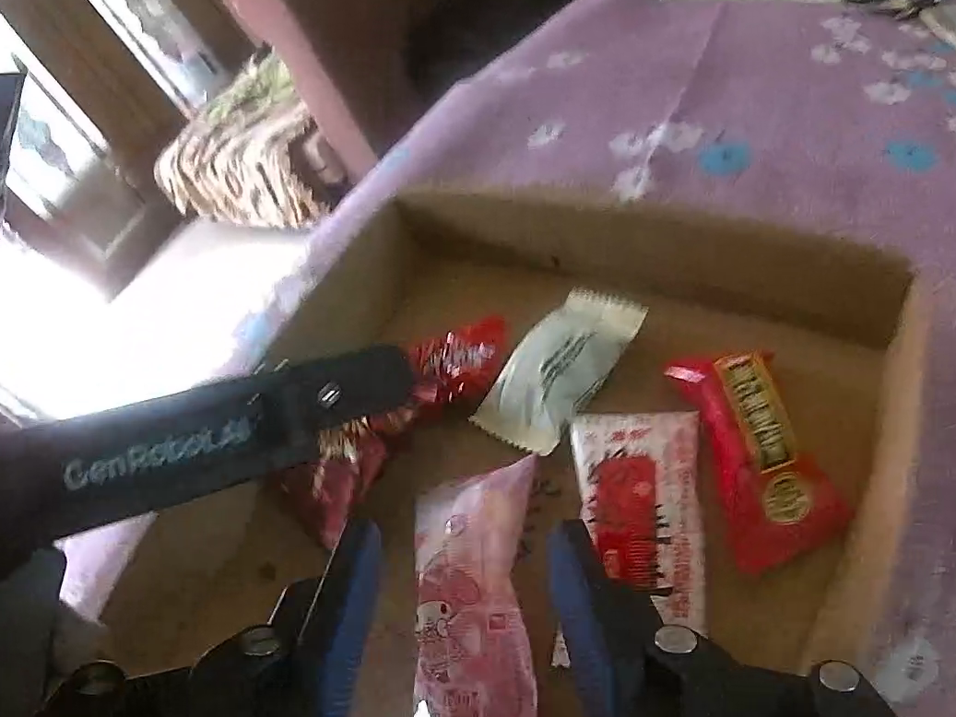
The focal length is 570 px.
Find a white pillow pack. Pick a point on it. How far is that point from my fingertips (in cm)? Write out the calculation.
Where the fingertips would meet: at (461, 542), depth ≈ 12.9 cm
White pillow pack: at (563, 370), depth ≈ 17.0 cm
Ahead = object depth − fingertip depth = 17.0 − 12.9 = 4.1 cm
Right of the fingertips ≈ 3.1 cm
Down from the fingertips ≈ -4.1 cm
Total distance = √(ahead² + right² + down²) = √(4.1² + 3.1² + (-4.1)²) = 6.6 cm
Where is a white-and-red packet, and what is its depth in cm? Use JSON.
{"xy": [642, 490], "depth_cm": 14.2}
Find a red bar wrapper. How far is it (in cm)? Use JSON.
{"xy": [761, 463], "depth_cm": 12.9}
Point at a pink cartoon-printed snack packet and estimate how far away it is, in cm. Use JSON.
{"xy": [476, 619], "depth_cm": 13.4}
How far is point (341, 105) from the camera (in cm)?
116.6
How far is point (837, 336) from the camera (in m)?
0.148
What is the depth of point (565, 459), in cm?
17.1
